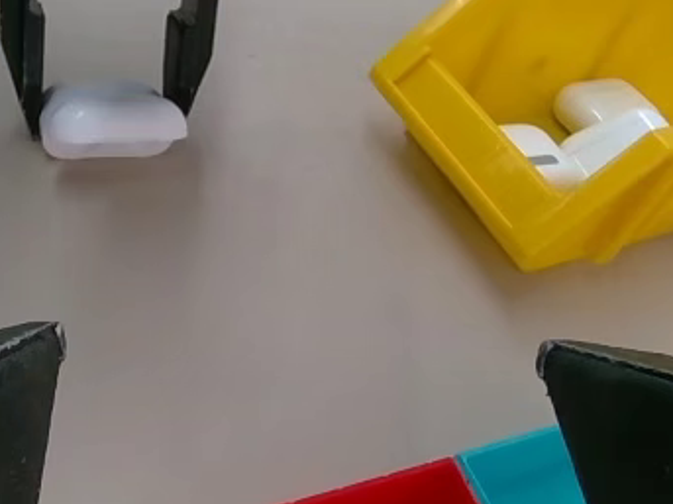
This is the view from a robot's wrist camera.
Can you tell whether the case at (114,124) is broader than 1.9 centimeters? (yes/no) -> yes
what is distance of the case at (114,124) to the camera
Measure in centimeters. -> Close to 30 centimeters.
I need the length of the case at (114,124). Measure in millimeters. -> I'd guess 58 millimeters.
